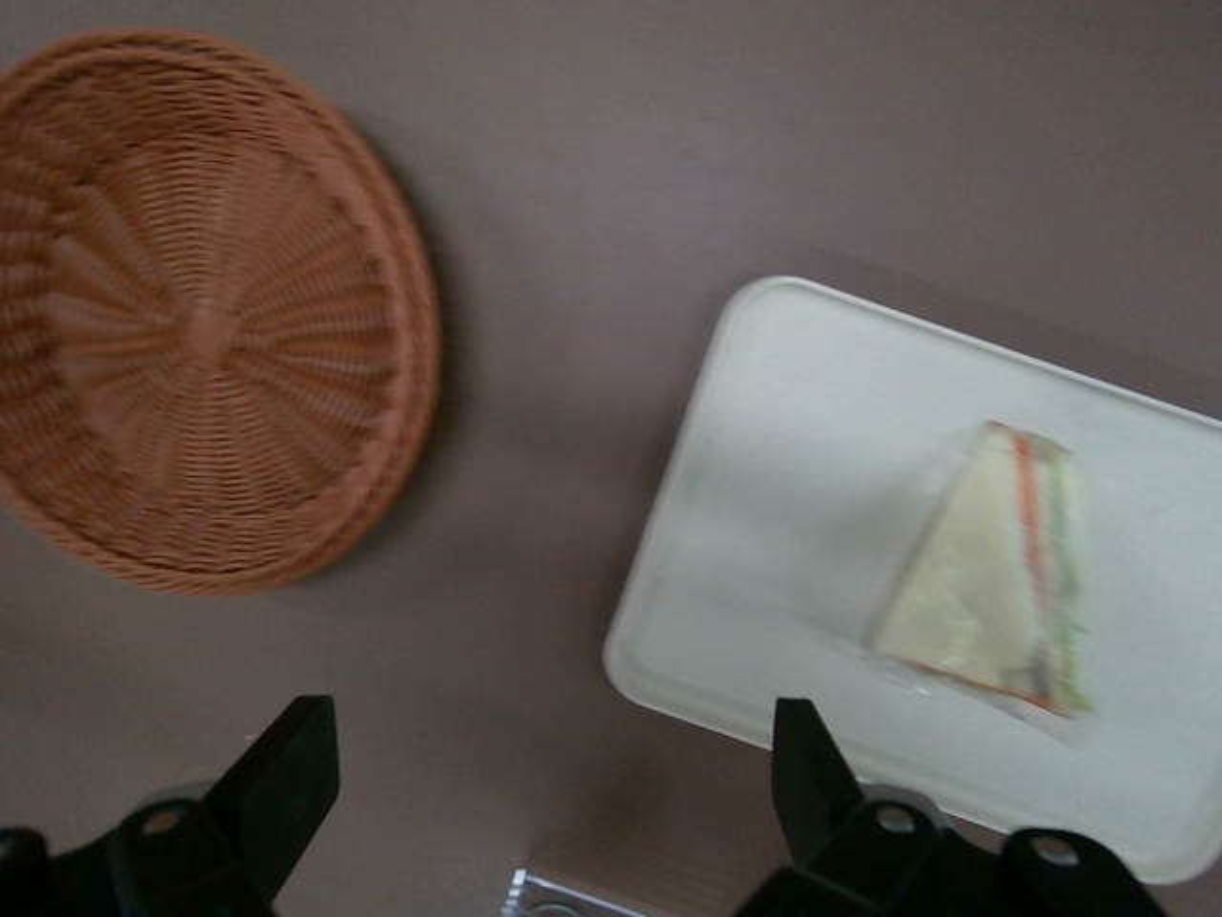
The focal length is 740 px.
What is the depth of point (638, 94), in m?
0.383
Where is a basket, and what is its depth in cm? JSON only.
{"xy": [222, 335], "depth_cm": 42.9}
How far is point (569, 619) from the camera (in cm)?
45.2
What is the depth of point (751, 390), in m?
0.407
